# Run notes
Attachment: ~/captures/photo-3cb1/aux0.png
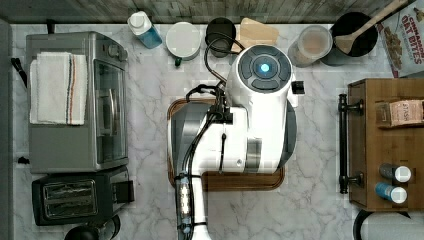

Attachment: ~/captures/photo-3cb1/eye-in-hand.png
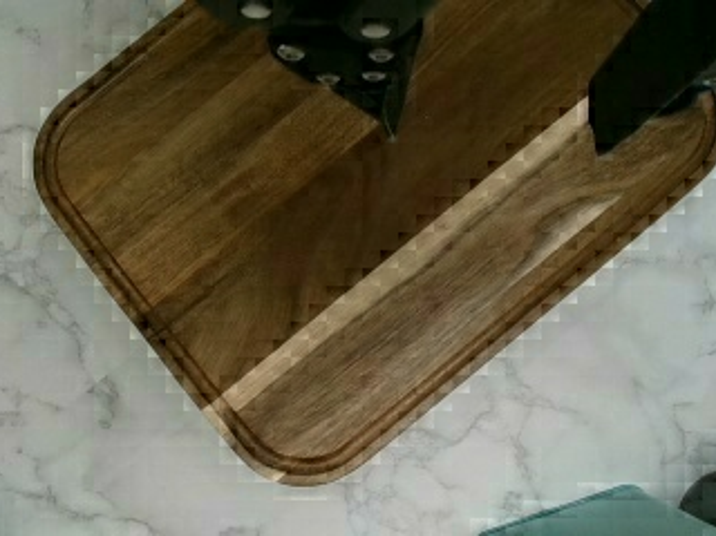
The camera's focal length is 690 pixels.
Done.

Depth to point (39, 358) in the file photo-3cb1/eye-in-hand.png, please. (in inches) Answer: Close to 18.1 in.
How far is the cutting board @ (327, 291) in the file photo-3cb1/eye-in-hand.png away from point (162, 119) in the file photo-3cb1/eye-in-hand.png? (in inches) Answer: Somewhere around 6.4 in.
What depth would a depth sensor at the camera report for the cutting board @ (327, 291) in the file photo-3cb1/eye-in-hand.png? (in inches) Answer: 17.4 in from the camera.
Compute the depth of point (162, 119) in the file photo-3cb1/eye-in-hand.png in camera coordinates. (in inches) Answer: Its depth is about 18.4 in.
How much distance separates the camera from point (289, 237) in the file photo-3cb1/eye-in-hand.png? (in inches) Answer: The camera is 17.6 in from point (289, 237) in the file photo-3cb1/eye-in-hand.png.
